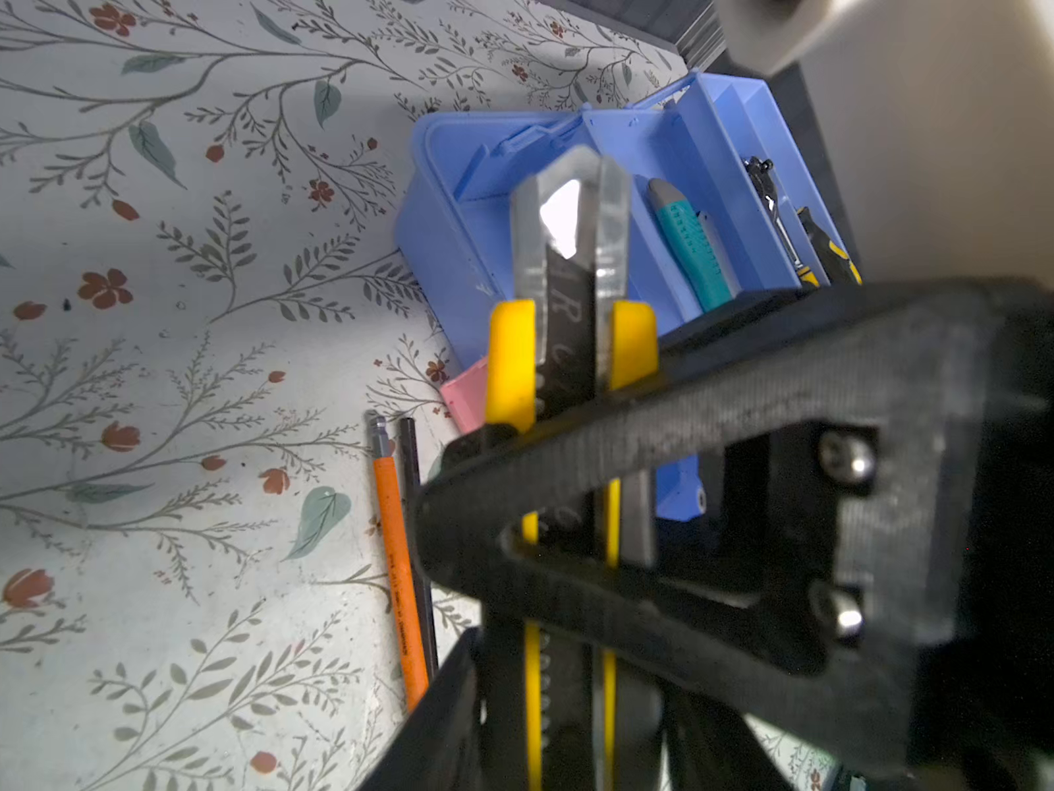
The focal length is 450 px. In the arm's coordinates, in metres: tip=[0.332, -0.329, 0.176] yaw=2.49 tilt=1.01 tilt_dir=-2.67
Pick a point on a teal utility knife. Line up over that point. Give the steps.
Teal utility knife: pixel (674, 212)
Spot straight below the gripper: (376, 624)
Gap right in the image ~ 0.131 m
Gap up in the image ~ 0.236 m
Image right, in the arm's axes = (cos(yaw), sin(yaw)) = (cos(2.49), sin(2.49)) = (-0.795, 0.606)
Image up, in the arm's axes = (-sin(yaw), cos(yaw)) = (-0.606, -0.795)
Move = gap right * image right + gap up * image up = 0.131 * (-0.795, 0.606) + 0.236 * (-0.606, -0.795) = (-0.247, -0.108) m
Goal = tip + move = (0.332, -0.329) + (-0.247, -0.108) = (0.085, -0.437) m
Distance to move = sqrt((-0.247)**2 + (-0.108)**2) = 0.270 m
Lined up to begin with (within 0.02 m)? 0.270 >= 0.02, so no
